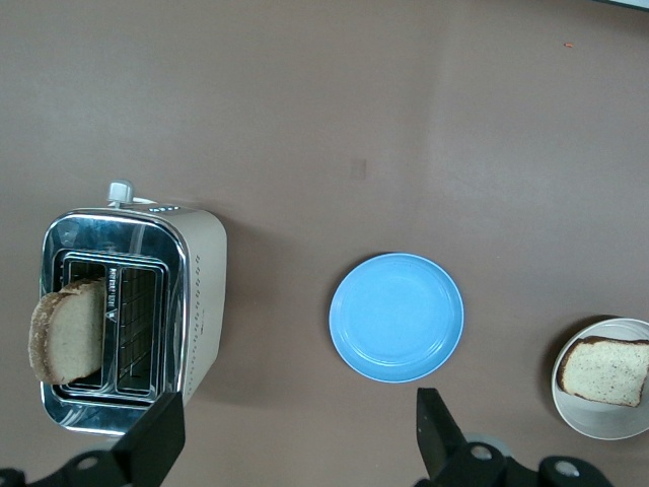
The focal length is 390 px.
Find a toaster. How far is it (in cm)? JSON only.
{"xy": [156, 254], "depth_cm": 39.9}
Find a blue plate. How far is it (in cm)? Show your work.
Position in the image: (398, 309)
Opposite edges: (330, 318), (462, 318)
Size in the image = 462 - 330 = 132 px
Physical size ~ 19.8 cm
Distance = focal length * physical size / size in the image = 390 * 19.8 / 132 = 58.5 cm
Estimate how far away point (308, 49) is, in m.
0.544
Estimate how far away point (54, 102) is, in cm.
55.1
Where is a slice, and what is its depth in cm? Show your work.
Position in the image: (66, 332)
Opposite edges: (64, 382), (68, 285)
Size in the image = sqrt((68 - 64)**2 + (382 - 285)**2) = 97 px
Physical size ~ 9.7 cm
Distance = focal length * physical size / size in the image = 390 * 9.7 / 97 = 39.0 cm
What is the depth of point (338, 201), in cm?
57.6
